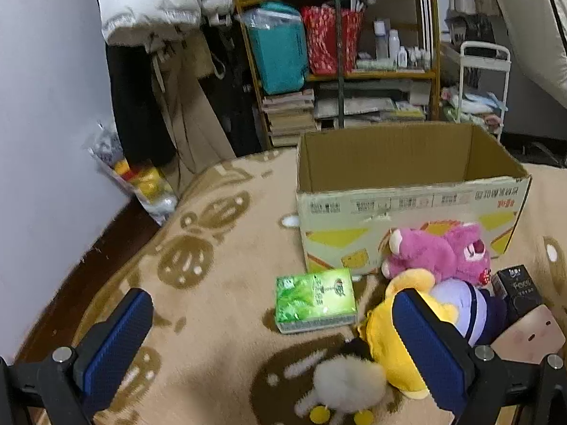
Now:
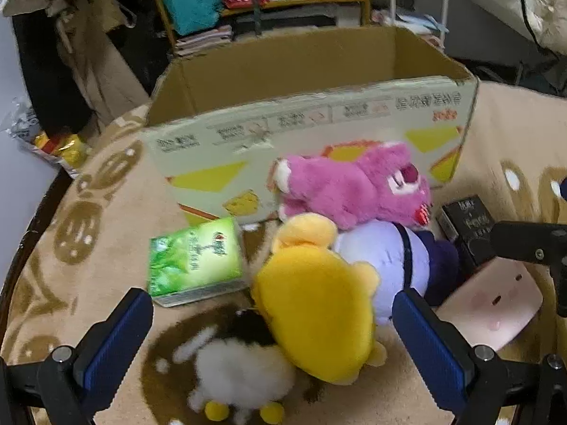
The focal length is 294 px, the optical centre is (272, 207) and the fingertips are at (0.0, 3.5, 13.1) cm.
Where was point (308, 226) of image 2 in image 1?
[419, 276]
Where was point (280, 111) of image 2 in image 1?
[401, 195]
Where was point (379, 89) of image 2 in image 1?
[466, 185]
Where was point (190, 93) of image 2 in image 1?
[308, 162]
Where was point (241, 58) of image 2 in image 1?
[354, 141]
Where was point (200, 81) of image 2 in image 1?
[318, 154]
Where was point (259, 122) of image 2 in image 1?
[386, 201]
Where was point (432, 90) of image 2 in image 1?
[500, 186]
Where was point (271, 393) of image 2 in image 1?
[369, 401]
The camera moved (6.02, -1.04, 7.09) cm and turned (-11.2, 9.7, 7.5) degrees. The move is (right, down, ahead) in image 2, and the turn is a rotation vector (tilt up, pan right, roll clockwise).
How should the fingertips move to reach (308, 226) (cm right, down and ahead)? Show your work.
Match in image 1: (419, 276)
Lens distortion: too large to triangulate
Estimated depth ~ 14.8 cm
Right of the camera = (x - centre x) * depth / focal length = (308 - 272) * 14.8 / 294 = 1.8 cm
Down from the camera = (y - centre y) * depth / focal length = (226 - 207) * 14.8 / 294 = 1.0 cm
Offset = (right, down, depth) - fingertips = (1.8, 1.0, 14.8) - (0.0, 3.5, 13.1) = (1.8, -2.5, 1.7) cm
Between the fingers? no
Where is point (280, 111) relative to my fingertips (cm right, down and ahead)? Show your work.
Match in image 1: (401, 195)
Lens distortion: too large to triangulate
Estimated depth ~ 17.2 cm
Right of the camera ~ 0.4 cm
Down from the camera ~ -5.9 cm
Offset = (right, down, depth) - fingertips = (0.4, -5.9, 17.2) - (0.0, 3.5, 13.1) = (0.4, -9.4, 4.1) cm
Between the fingers? no
